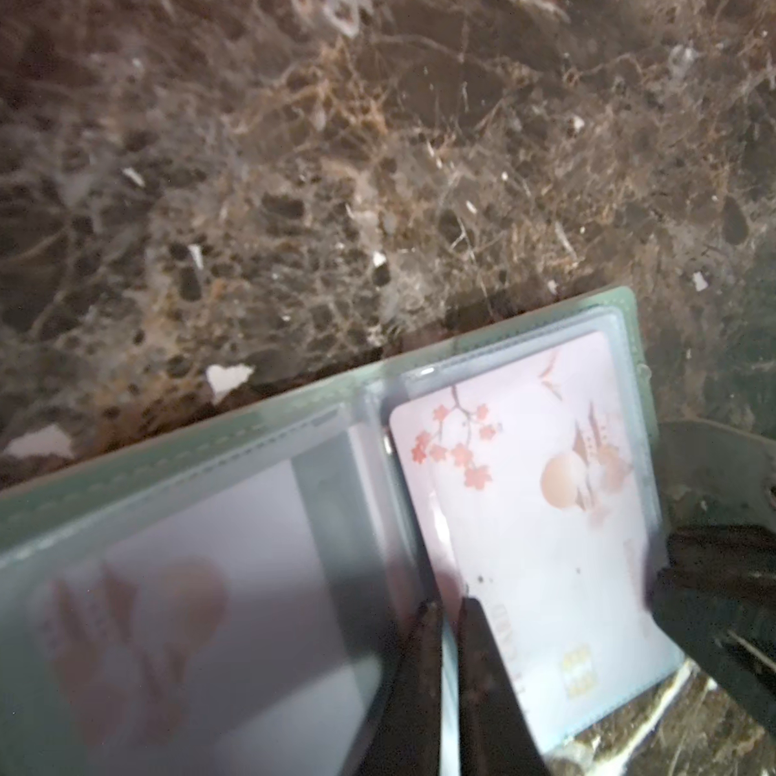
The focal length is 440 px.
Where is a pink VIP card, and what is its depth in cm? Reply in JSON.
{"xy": [516, 451], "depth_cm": 10.2}
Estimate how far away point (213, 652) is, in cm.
7.7
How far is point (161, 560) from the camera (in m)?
0.074
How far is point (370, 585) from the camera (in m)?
0.089
